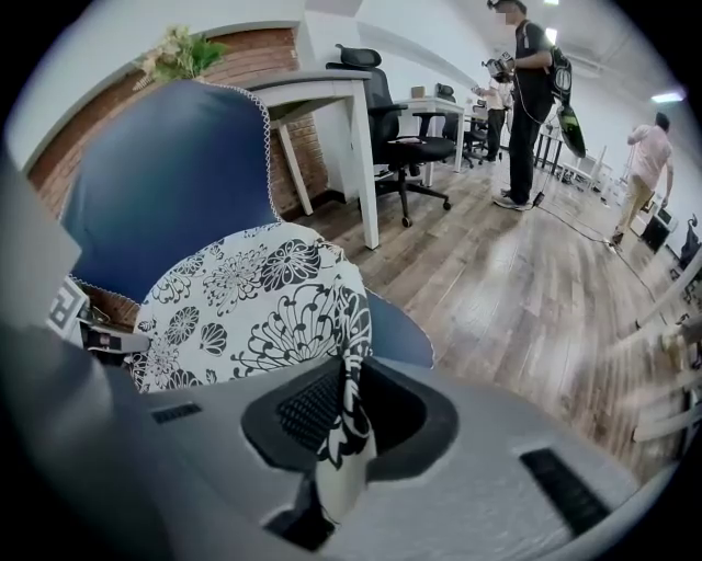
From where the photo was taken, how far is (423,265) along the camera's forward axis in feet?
2.85

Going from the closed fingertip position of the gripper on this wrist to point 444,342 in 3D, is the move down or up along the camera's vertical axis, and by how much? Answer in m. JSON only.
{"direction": "down", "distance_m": 0.214}

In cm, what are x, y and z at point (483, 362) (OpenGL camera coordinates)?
(53.6, -34.5, -53.9)

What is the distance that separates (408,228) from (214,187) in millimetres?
1041

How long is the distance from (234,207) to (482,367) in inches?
37.14

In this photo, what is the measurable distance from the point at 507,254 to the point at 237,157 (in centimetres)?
135.8

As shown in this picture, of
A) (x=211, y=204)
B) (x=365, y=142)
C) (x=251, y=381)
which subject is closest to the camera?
(x=251, y=381)

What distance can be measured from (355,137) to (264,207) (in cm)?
52.1

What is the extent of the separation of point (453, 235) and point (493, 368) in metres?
0.81

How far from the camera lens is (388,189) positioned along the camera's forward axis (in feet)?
3.68

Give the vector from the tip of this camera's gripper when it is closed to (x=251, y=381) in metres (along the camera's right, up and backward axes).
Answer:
(-0.044, 0.001, 0.038)

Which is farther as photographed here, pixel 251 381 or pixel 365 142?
pixel 365 142

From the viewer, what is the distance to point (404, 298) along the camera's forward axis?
30.00 inches

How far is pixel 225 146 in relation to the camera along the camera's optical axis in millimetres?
199

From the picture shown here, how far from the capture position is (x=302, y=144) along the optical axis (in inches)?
39.78

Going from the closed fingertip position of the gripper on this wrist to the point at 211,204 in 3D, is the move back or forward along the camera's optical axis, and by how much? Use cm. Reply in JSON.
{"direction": "forward", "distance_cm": 13.3}

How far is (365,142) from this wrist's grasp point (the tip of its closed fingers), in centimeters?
76.0

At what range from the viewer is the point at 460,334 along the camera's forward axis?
2.041 feet

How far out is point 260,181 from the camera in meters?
0.27

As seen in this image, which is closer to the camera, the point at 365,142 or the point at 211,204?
the point at 211,204

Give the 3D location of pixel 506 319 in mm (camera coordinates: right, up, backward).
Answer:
(716, -191, -602)

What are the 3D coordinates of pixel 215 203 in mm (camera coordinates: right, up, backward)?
(-258, 142, -243)

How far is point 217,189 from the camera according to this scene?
9.14 inches

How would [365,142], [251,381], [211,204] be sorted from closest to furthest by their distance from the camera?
[251,381]
[211,204]
[365,142]

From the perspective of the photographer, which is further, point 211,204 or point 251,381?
point 211,204

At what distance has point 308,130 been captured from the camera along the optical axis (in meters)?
0.98

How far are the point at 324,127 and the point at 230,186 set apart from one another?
46.28 inches
